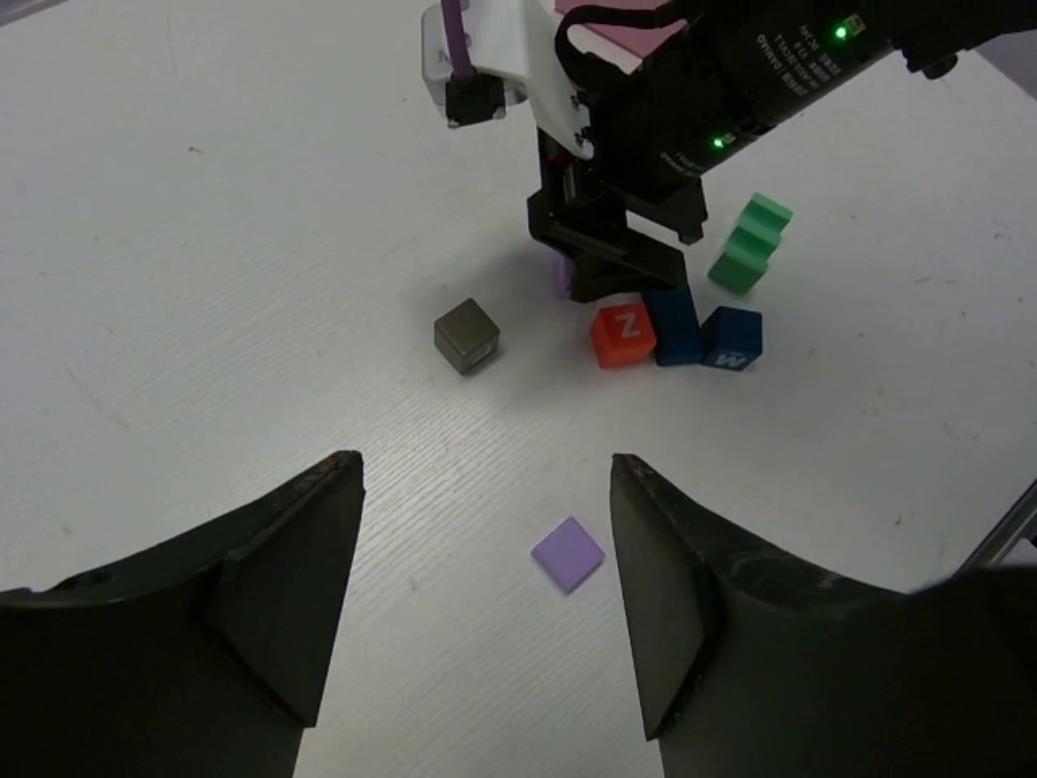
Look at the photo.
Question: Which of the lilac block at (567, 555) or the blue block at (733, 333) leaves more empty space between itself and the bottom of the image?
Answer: the blue block

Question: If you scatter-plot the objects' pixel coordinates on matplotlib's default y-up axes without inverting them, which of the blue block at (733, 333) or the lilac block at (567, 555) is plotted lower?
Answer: the blue block

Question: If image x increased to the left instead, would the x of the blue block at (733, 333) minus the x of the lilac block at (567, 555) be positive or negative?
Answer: negative

